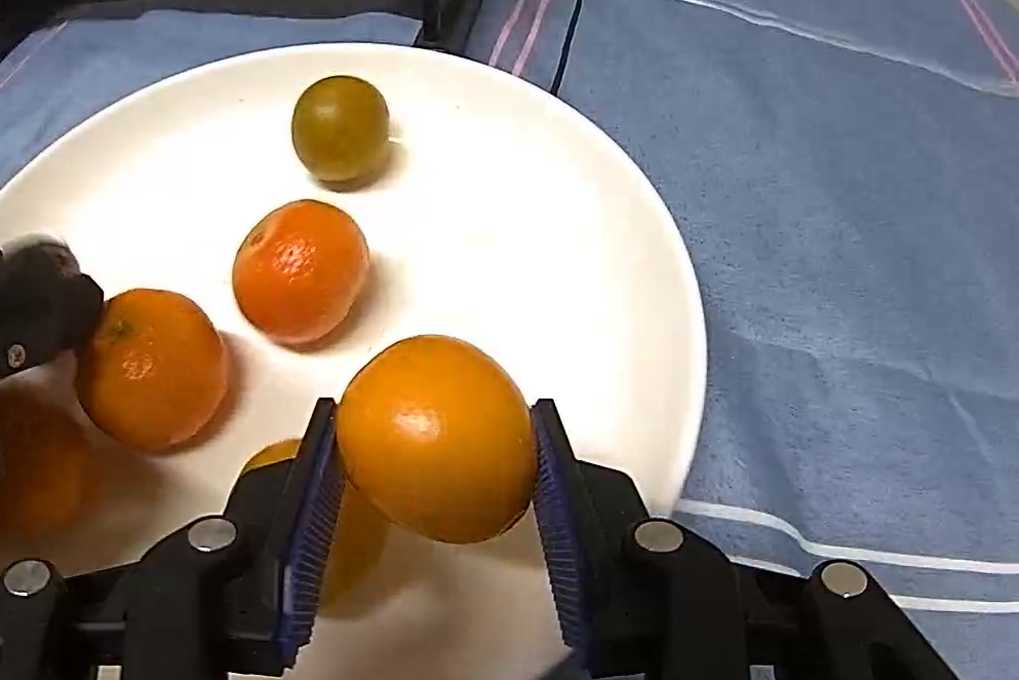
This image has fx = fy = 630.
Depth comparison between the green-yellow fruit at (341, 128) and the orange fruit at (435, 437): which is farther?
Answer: green-yellow fruit
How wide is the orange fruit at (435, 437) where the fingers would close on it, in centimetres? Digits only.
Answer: 3.7
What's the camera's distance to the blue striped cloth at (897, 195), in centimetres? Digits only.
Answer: 22.6
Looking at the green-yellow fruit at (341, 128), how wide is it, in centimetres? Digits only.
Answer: 3.7
